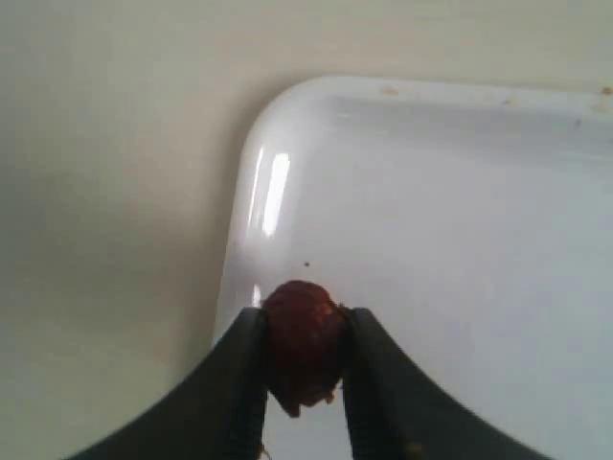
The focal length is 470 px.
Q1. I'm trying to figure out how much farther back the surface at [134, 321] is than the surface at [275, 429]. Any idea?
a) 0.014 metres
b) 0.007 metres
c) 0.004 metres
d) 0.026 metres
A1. d)

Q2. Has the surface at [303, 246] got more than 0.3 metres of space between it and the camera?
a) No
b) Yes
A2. a)

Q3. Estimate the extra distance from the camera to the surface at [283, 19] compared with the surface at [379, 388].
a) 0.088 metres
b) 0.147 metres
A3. a)

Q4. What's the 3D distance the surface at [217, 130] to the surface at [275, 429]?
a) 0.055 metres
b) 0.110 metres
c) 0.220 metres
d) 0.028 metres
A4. b)

